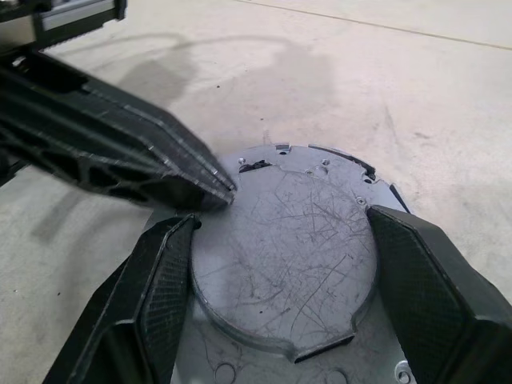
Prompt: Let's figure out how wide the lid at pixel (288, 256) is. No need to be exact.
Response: About 5 centimeters.

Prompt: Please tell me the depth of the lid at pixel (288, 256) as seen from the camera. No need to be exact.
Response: About 9 centimeters.

